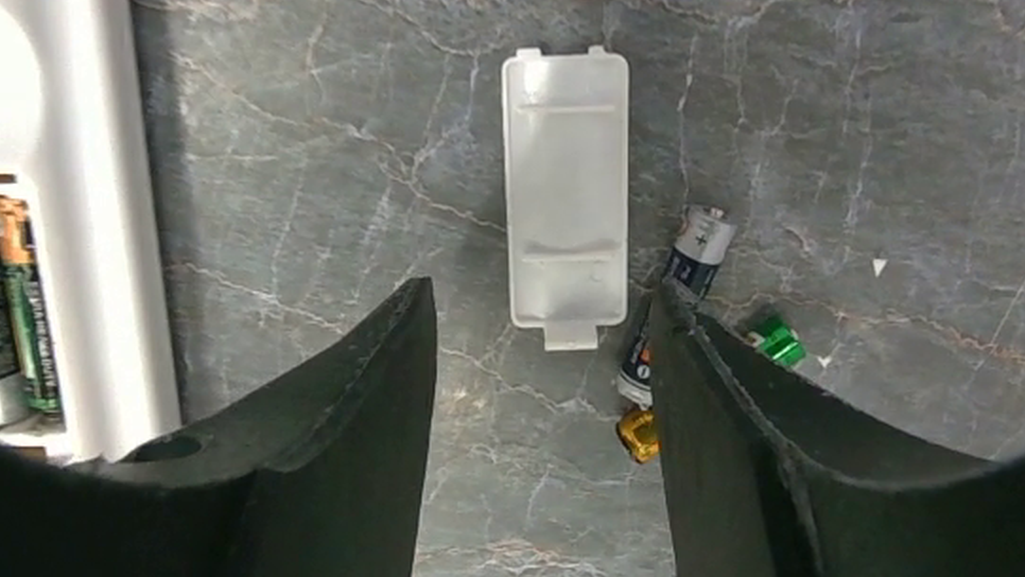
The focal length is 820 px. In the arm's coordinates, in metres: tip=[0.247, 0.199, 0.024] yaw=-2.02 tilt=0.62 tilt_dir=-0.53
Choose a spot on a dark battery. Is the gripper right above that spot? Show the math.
Dark battery: pixel (23, 288)
Where the gripper would land: (539, 262)
Gap right in the image ≈ -0.093 m
Gap up in the image ≈ 0.003 m
Image right, in the arm's axes = (cos(yaw), sin(yaw)) = (cos(-2.02), sin(-2.02)) = (-0.434, -0.901)
Image up, in the arm's axes = (-sin(yaw), cos(yaw)) = (0.901, -0.434)
Move = gap right · image right + gap up · image up = -0.093 · (-0.434, -0.901) + 0.003 · (0.901, -0.434) = (0.043, 0.082) m
New position = tip + move = (0.247, 0.199) + (0.043, 0.082) = (0.290, 0.281) m
Distance to move = √(0.043² + 0.082²) = 0.093 m
Lined up (within 0.02 m)? 0.093 ≥ 0.02, so no
